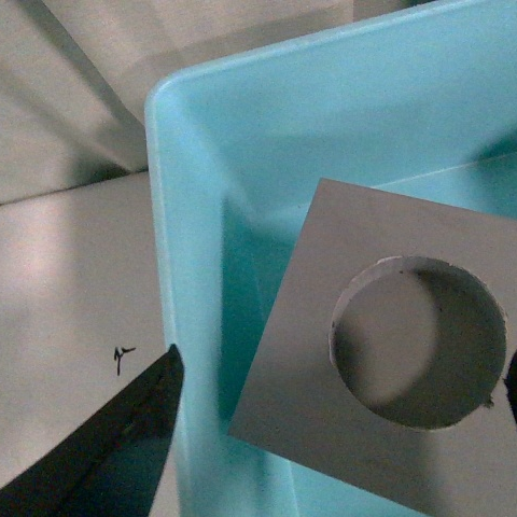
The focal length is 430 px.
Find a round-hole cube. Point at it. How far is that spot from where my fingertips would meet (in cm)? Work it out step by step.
Where the fingertips would meet: at (334, 355), depth ≈ 10.2 cm
Round-hole cube: at (416, 357), depth ≈ 12.8 cm
Ahead = object depth - fingertip depth = 12.8 - 10.2 = 2.6 cm
Right of the fingertips ≈ 2.7 cm
Down from the fingertips ≈ 0.6 cm
Straight-line distance = √(ahead² + right² + down²) = √(2.6² + 2.7² + 0.6²) = 3.8 cm
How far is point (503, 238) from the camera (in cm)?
13.2
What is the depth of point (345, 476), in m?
0.116
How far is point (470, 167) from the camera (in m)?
0.236
